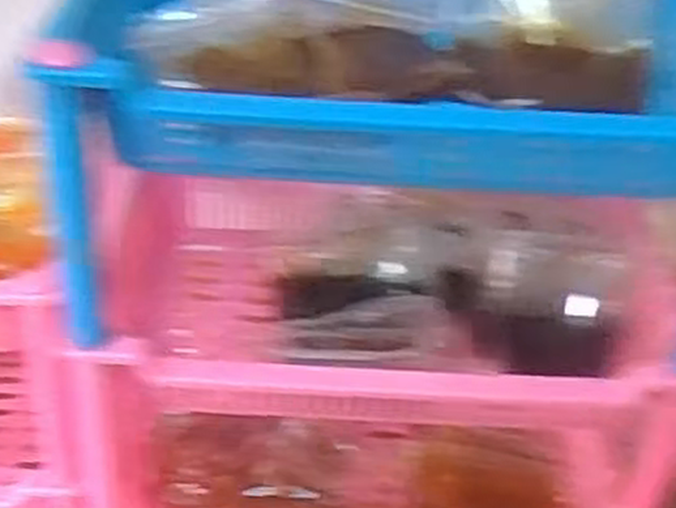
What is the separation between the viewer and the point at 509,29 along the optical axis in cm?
47.9

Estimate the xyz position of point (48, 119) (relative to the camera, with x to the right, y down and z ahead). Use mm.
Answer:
(-112, -52, 369)

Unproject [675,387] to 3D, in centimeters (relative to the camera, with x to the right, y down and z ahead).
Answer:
(15.2, 6.0, 44.0)

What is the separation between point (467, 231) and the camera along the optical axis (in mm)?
533

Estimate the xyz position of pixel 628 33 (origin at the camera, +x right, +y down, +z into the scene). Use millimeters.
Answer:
(141, -108, 473)

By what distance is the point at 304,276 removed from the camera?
522 millimetres

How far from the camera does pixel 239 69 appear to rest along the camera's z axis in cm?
45.6

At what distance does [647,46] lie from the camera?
47.0cm

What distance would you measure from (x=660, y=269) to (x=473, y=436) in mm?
159

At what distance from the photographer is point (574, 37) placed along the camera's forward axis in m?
0.477

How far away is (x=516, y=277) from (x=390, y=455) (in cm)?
16.3

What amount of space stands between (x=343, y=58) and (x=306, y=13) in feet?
0.123

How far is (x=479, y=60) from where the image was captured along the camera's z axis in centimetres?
47.5

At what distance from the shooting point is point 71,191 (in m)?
0.393

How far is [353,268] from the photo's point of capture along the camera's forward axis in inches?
20.70
